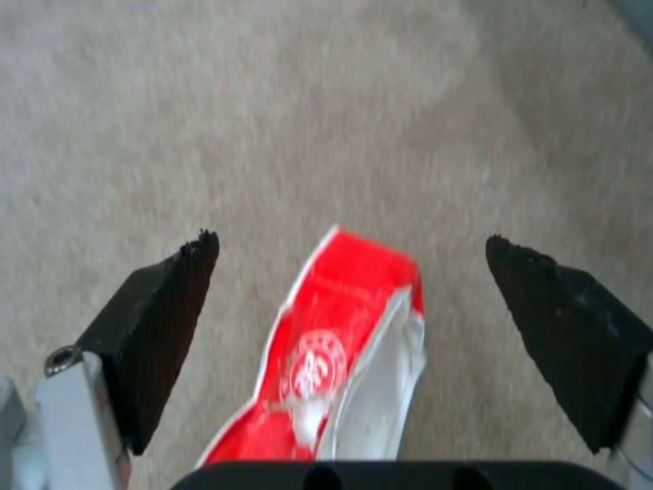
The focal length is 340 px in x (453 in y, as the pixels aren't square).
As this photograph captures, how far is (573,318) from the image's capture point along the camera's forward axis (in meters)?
0.086

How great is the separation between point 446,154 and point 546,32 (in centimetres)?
16.4

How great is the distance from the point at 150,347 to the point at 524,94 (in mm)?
340

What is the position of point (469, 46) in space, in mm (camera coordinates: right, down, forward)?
(144, -148, 338)

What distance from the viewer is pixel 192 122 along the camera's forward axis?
1.084ft

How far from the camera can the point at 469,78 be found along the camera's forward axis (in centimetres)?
32.1

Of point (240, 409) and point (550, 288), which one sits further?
point (240, 409)

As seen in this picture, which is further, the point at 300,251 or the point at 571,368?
the point at 300,251

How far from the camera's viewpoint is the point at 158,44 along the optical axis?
390 millimetres

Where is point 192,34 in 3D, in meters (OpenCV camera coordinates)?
(-0.158, -0.181, 0.390)

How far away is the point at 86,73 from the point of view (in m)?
0.380

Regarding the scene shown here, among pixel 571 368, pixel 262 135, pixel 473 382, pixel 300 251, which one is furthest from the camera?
pixel 262 135

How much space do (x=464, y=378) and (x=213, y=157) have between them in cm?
24.9

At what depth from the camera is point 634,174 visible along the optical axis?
0.861ft

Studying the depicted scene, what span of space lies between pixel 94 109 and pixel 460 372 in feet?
1.307

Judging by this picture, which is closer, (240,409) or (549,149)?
(240,409)

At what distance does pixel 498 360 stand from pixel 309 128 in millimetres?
211

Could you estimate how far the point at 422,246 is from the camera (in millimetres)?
254

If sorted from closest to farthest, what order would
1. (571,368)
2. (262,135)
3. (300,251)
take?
(571,368) < (300,251) < (262,135)

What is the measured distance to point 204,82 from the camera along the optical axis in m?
0.354

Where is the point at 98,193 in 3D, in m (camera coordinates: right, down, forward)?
(-0.210, -0.032, 0.305)

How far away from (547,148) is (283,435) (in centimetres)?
26.8

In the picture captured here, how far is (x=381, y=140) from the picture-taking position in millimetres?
300
